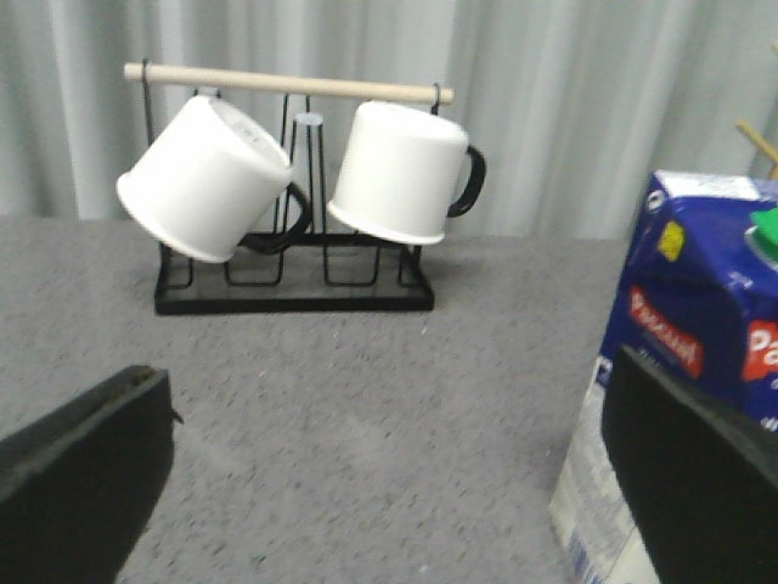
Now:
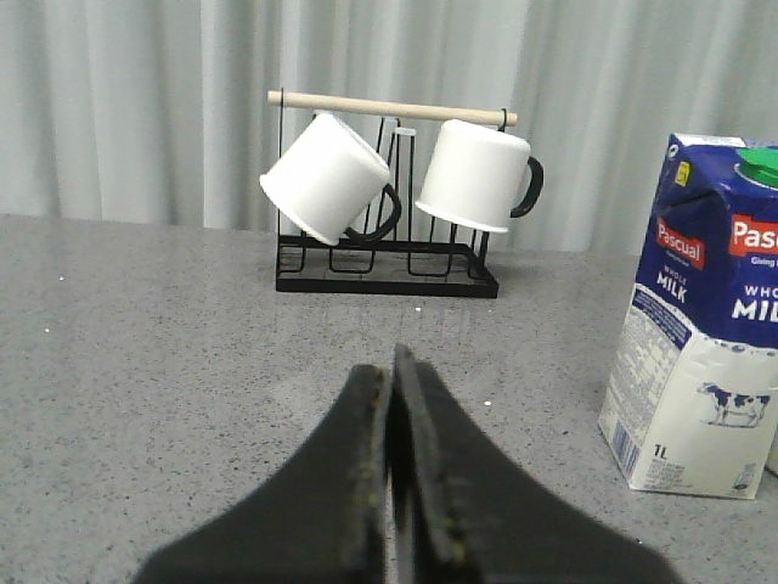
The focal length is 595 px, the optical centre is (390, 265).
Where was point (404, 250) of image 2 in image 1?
[324, 243]
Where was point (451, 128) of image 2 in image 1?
[367, 116]
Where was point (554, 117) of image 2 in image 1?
[502, 81]
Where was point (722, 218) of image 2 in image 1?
[735, 326]
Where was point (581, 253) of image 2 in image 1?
[530, 239]
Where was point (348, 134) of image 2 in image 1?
[228, 127]
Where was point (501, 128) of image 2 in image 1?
[433, 108]
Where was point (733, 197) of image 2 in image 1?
[751, 297]
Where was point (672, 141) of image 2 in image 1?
[655, 185]
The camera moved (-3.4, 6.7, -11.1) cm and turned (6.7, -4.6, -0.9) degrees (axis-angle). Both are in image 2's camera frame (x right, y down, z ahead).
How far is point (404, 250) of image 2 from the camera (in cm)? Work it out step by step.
Match in image 1: (324, 243)
Lens distortion: small
With the camera's turn undone = (324, 243) rotated by (-6.7, 4.6, 0.9) degrees = (372, 312)
Parallax in y = 312 - 250 = 62 px
Pixels from centre = 312 - 265 = 47 px
Depth = (focal length · move down - pixels from centre · move ahead) / parallax = (595 · 6.7 - 47 · (-11.1)) / 62 = (3986.5 - (-521.7)) / 62 = 4508.2 / 62 = 72.7 cm
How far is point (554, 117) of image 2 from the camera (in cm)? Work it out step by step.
Match in image 1: (502, 81)
Lens distortion: small
With the camera's turn undone = (502, 81) rotated by (-6.7, 4.6, 0.9) degrees = (551, 154)
Parallax in y = 154 - 117 = 37 px
Pixels from centre = 154 - 265 = -111 px
Depth = (focal length · move down - pixels from centre · move ahead) / parallax = (595 · 6.7 - (-111) · (-11.1)) / 37 = (3986.5 - 1232.1) / 37 = 2754.4 / 37 = 74.4 cm
